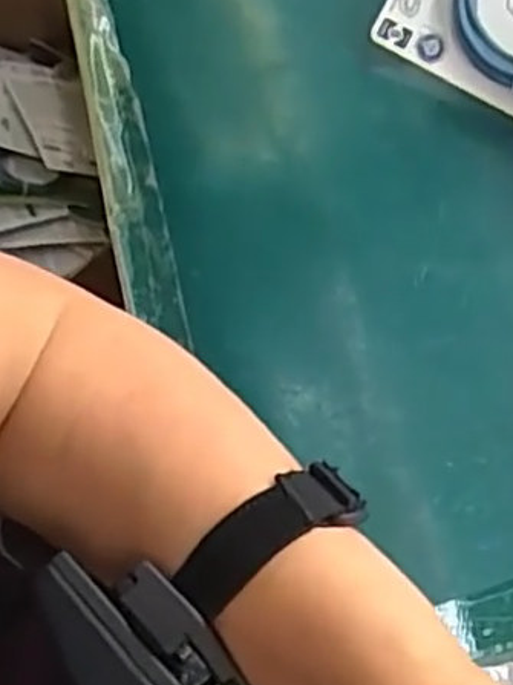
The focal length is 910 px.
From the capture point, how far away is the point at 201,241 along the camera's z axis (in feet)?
1.468

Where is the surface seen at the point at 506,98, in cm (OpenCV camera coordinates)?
(12.5, -12.1, 44.7)

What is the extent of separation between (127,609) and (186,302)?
7.03 inches

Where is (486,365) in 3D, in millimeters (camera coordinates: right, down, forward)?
(100, 10, 384)

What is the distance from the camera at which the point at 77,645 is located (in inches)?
10.88

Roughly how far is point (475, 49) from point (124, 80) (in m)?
0.181

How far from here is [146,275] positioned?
0.431 meters

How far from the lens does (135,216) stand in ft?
1.480

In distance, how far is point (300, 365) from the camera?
398 mm

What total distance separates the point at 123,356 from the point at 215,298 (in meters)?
0.104

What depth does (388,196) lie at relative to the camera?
1.446 feet

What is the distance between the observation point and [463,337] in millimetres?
391

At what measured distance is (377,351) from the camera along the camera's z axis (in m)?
0.396

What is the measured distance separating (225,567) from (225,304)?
0.542 ft

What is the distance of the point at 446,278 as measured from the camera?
1.342 ft

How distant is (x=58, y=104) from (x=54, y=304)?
2.534ft

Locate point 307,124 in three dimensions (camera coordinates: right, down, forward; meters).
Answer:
(0.028, -0.112, 0.480)

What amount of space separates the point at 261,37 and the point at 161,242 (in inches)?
5.84
